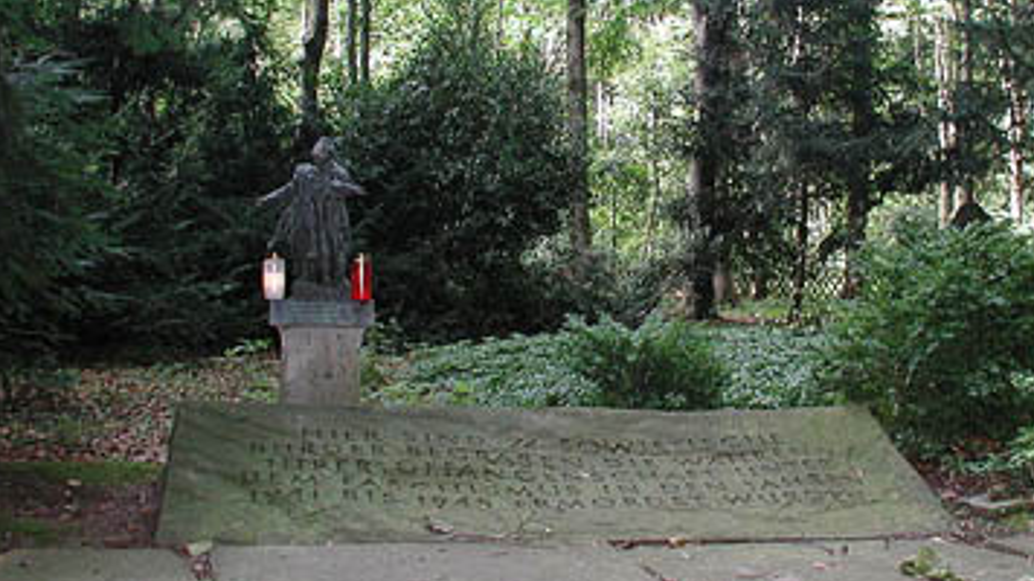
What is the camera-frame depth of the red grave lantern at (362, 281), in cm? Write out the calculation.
Edge pixels: (361, 253), (361, 302)
Actual size across the line of sight ≈ 32.0 cm
Apparent size = 302 − 253 = 49 px
Focal length ≈ 1180 px
Distance from the camera = focal length × actual size / apparent size = 1180 × 32.0 / 49 = 770.6 cm
